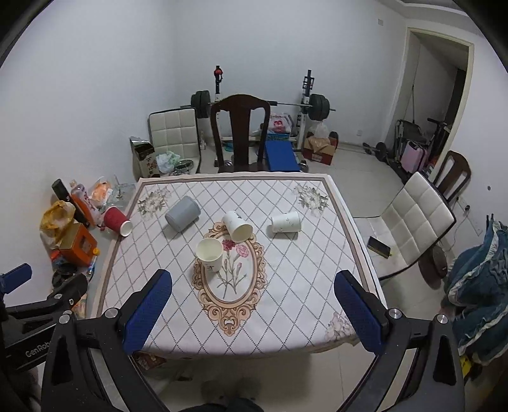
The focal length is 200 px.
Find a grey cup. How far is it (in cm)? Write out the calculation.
Pixel: (183, 213)
Endpoints: (169, 225), (197, 203)
Apparent span = √((197 − 169)² + (225 − 203)²) = 36 px
True span ≈ 12.0 cm
Distance = focal length × true span ÷ apparent span = 200 × 12.0 ÷ 36 = 66.7 cm
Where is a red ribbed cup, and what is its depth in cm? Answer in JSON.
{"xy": [117, 220], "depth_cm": 58.9}
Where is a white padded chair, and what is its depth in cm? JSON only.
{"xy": [416, 218], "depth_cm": 83.4}
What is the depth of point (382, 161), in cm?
257.3
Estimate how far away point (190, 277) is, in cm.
54.0
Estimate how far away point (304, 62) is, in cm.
177.4
